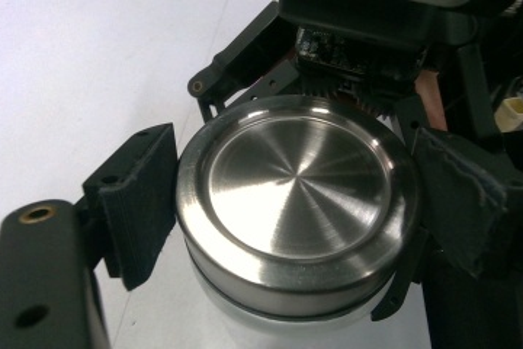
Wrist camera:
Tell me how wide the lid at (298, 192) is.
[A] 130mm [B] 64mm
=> [B]
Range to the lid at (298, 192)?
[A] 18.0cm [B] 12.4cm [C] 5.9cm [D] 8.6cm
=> [D]
